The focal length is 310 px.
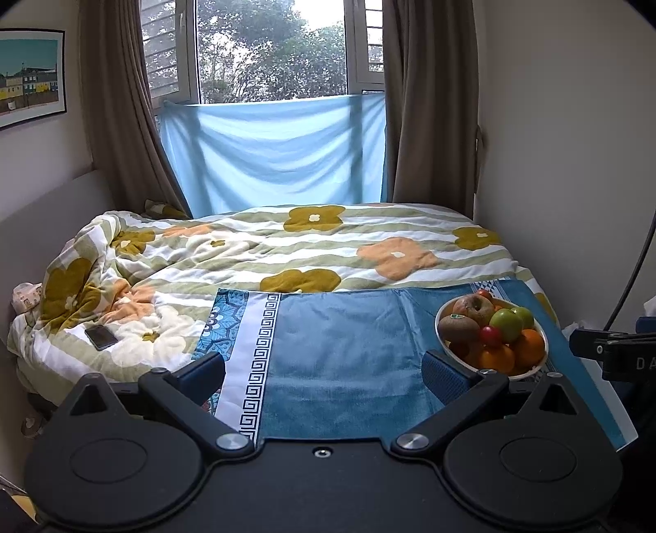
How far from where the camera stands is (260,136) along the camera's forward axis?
1572 mm

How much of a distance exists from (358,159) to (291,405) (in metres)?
1.593

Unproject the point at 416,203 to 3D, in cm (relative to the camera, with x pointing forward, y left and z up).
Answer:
(165.3, -53.4, 46.2)

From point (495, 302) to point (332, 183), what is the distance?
1422mm

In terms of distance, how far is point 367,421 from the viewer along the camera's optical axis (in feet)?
1.176

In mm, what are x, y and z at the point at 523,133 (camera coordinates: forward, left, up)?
(1012, -883, 666)

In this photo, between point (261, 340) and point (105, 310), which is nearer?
point (261, 340)

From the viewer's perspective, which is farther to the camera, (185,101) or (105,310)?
(185,101)

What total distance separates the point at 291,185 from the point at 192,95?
0.826 metres

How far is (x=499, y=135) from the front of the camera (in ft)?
3.945

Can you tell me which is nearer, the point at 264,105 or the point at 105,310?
the point at 105,310

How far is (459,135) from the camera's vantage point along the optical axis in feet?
4.663

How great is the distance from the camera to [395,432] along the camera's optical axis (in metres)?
0.339

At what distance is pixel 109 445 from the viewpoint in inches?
1.95

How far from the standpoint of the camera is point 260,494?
0.153ft

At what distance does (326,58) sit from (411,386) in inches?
66.84

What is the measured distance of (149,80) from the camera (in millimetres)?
1296

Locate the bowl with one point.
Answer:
(445,343)
